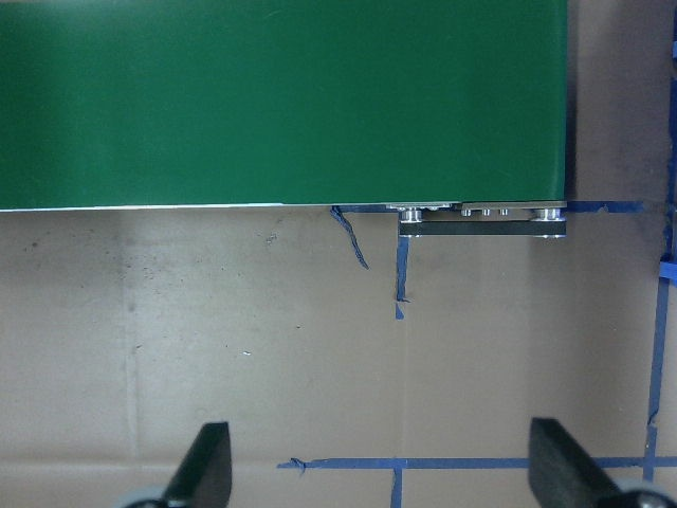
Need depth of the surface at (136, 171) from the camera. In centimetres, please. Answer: 36cm.
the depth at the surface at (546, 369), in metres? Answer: 0.45m.
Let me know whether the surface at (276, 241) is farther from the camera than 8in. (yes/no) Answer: Yes.
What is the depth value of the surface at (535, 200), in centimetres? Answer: 36cm.
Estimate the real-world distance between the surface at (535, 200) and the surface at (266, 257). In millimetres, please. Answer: 229mm.
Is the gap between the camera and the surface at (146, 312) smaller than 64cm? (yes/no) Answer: Yes.
